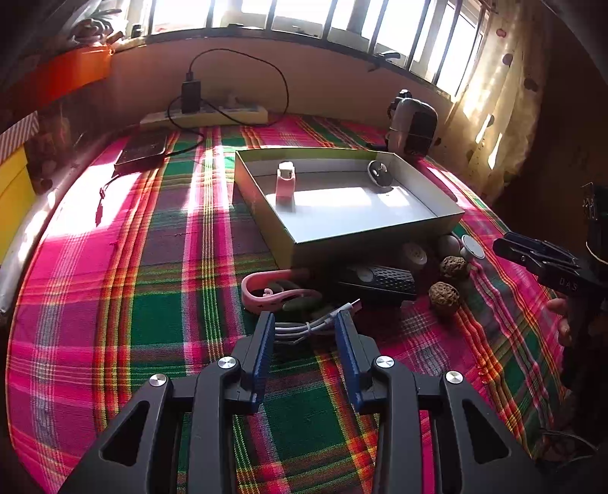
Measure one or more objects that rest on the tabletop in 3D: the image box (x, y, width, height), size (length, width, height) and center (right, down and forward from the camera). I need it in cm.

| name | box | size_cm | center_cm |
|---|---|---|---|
| pink strap | [241, 269, 80, 45] | [5.0, 2.3, 1.7] | [-1.5, 3.0, 14.7] |

